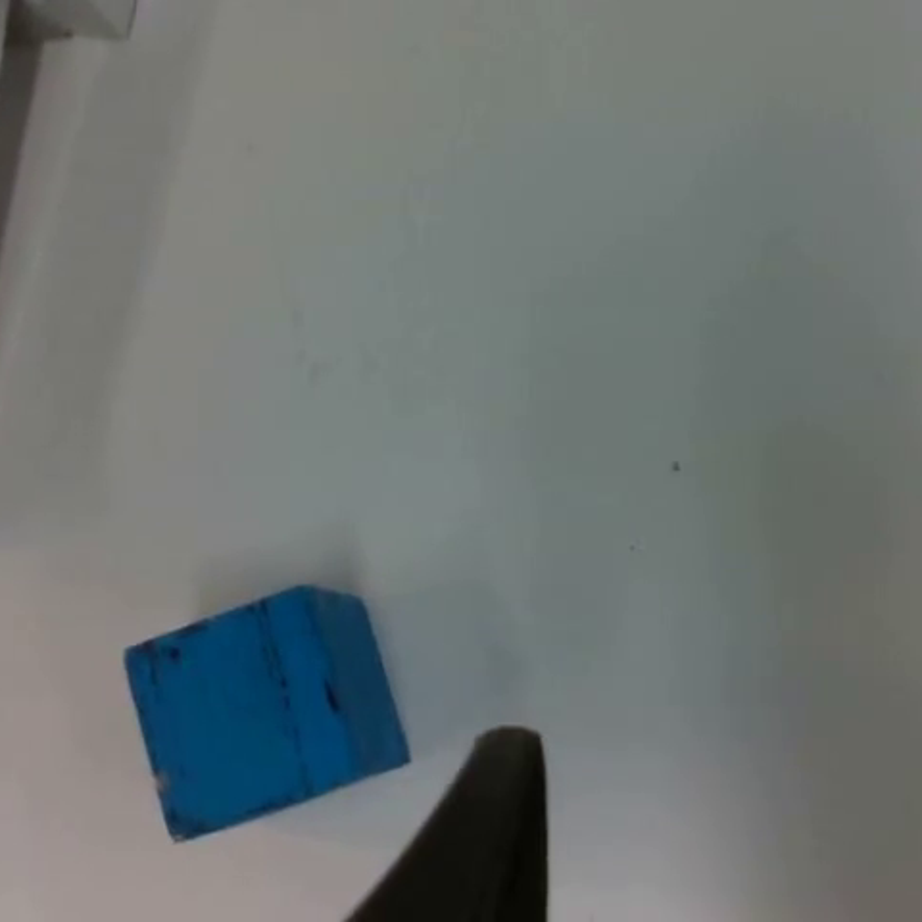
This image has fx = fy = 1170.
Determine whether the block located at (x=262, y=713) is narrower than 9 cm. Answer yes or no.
yes
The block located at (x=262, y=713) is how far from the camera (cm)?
28.7
